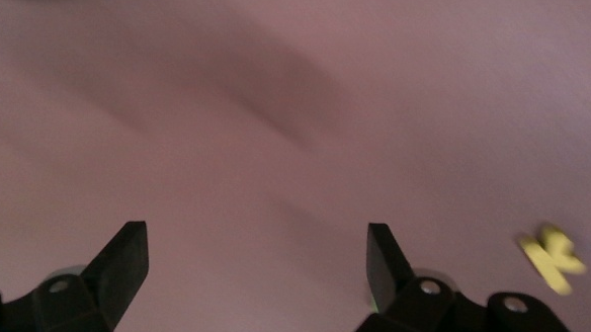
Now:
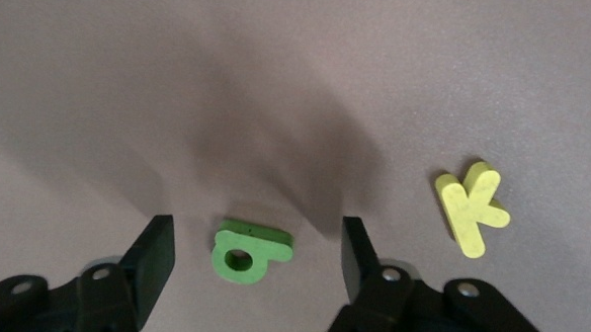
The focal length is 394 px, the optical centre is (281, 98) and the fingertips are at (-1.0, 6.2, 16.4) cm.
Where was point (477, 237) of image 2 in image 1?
[563, 281]
